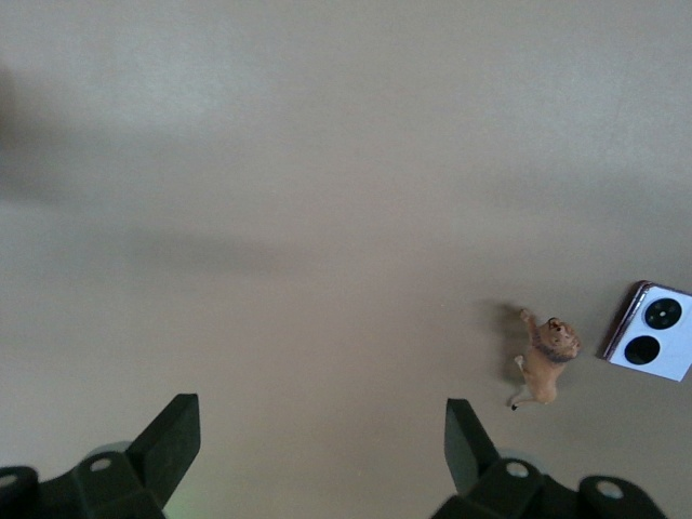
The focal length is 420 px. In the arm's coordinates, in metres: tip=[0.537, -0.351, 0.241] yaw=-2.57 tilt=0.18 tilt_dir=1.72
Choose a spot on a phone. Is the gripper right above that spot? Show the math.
Phone: at (650, 340)
Spot straight below the gripper: (358, 262)
Gap right in the picture ~ 0.274 m
Gap up in the picture ~ -0.070 m
Picture right, in the arm's axes = (cos(yaw), sin(yaw)) = (cos(-2.57), sin(-2.57)) = (-0.841, -0.541)
Picture up, in the arm's axes = (-sin(yaw), cos(yaw)) = (0.541, -0.841)
Move = gap right * picture right + gap up * picture up = 0.274 * (-0.841, -0.541) + (-0.070) * (0.541, -0.841) = (-0.268, -0.089) m
Goal = tip + move = (0.537, -0.351) + (-0.268, -0.089) = (0.269, -0.440) m
Distance to move = sqrt((-0.268)**2 + (-0.089)**2) = 0.282 m
Lined up (within 0.02 m)? 0.282 >= 0.02, so no
